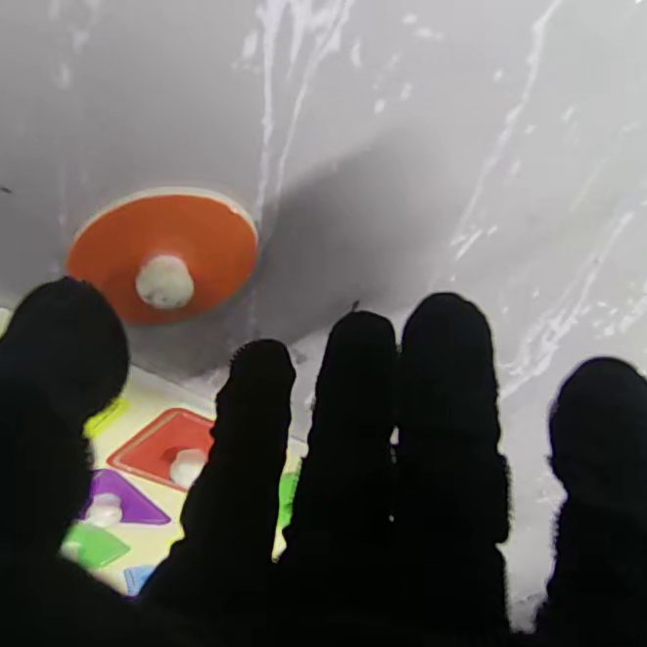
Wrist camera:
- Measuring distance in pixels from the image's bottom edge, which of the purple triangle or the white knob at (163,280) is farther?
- The white knob
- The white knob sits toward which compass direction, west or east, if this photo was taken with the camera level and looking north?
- West
